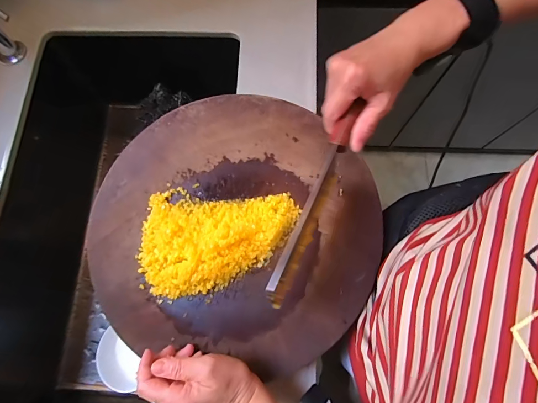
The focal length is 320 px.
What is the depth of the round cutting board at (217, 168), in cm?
41.7
